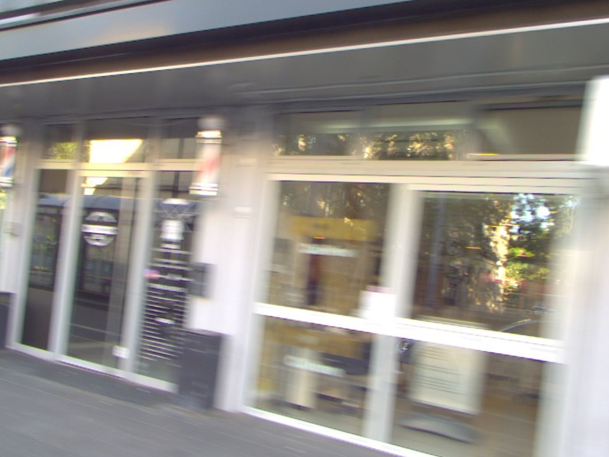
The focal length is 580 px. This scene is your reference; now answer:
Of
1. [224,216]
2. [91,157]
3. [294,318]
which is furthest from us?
[91,157]

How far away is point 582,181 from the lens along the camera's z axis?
4404 millimetres

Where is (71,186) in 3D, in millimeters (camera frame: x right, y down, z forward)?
(-2827, -480, 7093)

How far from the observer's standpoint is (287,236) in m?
6.13

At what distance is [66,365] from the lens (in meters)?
6.83

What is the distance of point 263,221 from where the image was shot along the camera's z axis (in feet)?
18.8

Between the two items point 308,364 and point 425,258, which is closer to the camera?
point 308,364

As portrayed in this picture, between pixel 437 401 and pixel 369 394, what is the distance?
1.96 m

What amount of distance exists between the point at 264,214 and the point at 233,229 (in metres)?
0.36

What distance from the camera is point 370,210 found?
7.99 metres

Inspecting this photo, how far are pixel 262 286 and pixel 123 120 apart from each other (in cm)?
275

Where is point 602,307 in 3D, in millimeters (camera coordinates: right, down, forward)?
(2124, 544, 4180)

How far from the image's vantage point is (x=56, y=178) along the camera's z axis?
736 centimetres

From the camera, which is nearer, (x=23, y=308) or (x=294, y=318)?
(x=294, y=318)

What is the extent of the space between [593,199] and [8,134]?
667cm

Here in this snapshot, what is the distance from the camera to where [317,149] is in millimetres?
6663

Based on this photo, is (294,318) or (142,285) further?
(142,285)

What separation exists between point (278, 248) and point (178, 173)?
4.72 ft

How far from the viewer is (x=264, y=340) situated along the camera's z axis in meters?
5.88

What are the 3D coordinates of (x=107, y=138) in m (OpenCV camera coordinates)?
(-2.84, -1.25, 8.52)

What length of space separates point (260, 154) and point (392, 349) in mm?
2234

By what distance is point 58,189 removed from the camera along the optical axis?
734 cm

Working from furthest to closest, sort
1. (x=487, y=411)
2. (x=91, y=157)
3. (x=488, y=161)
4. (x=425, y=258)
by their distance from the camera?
(x=425, y=258), (x=487, y=411), (x=91, y=157), (x=488, y=161)
